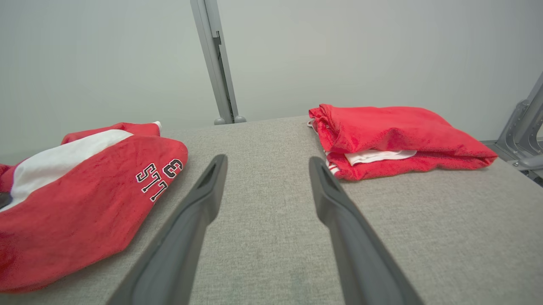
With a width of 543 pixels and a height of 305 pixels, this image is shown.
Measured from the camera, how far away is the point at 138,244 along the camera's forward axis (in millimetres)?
196

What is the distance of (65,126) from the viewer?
714mm

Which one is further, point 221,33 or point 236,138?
point 221,33

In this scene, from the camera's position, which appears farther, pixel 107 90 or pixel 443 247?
pixel 107 90

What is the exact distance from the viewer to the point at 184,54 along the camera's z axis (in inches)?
23.36

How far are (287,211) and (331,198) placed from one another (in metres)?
0.14

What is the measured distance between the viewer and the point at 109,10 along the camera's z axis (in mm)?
524

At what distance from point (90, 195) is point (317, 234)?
20.3cm

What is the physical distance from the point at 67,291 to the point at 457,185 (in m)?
0.40

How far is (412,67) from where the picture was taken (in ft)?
2.05

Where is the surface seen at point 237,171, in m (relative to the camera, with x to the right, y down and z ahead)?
(-0.044, 0.028, 0.271)

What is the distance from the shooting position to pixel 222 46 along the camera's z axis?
0.59 meters

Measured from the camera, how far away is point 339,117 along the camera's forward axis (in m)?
0.28

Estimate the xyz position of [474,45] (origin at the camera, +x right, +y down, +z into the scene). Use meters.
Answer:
(0.605, -0.311, 0.584)

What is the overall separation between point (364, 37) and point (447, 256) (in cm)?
59.2

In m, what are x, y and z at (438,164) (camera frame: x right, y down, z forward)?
(0.201, 0.017, 0.243)

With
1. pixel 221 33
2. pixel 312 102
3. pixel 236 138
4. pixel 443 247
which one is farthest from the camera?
pixel 312 102

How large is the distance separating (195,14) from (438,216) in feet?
2.14

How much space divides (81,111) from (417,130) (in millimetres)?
937

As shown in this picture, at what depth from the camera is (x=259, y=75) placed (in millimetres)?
634

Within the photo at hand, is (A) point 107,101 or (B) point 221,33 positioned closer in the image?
(B) point 221,33

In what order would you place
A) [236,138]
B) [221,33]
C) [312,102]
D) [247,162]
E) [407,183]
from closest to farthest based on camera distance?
[407,183] → [247,162] → [236,138] → [221,33] → [312,102]

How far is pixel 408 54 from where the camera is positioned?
0.60 metres
